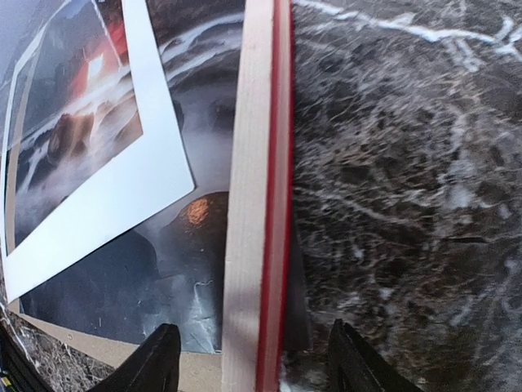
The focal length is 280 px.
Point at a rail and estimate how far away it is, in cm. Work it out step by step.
Location: (257, 163)
Opposite edges: (229, 194), (290, 197)
Apparent size = √((290 − 229)² + (197 − 194)²) = 61 px
True size ≈ 2.6 cm
Depth = focal length × true size ÷ apparent size = 280 × 2.6 ÷ 61 = 11.9 cm
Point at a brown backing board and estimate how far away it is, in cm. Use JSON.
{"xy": [122, 347], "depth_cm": 14.7}
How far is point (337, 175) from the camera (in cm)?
11.8
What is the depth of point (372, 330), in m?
0.103
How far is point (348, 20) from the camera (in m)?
0.124
